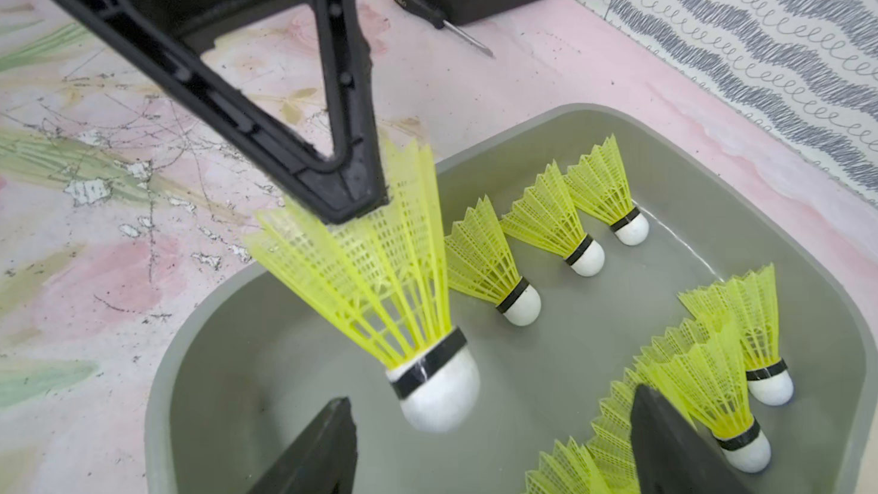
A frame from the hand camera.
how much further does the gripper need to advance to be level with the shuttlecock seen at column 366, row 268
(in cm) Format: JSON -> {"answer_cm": 2.8}
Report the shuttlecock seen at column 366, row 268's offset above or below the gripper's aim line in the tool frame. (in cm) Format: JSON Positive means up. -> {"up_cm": 1.9}
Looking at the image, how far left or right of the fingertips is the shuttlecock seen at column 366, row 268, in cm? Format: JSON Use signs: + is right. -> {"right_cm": -3.5}
